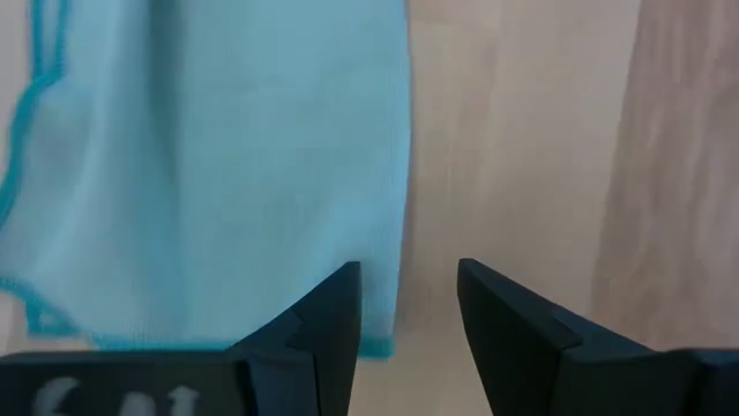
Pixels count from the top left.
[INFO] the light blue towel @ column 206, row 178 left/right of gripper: Left.
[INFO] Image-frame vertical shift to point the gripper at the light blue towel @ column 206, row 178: Up.
